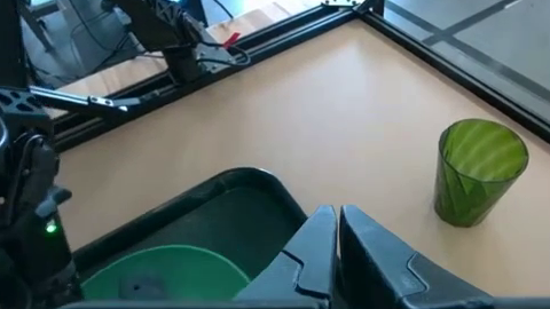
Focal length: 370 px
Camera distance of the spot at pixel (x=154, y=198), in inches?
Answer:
21.5
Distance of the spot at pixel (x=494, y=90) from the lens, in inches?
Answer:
22.1
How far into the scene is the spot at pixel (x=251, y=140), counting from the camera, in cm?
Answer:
58.9
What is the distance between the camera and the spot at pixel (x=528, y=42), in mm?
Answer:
1942
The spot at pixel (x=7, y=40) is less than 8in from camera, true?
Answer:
nope
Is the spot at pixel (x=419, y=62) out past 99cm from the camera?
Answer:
nope
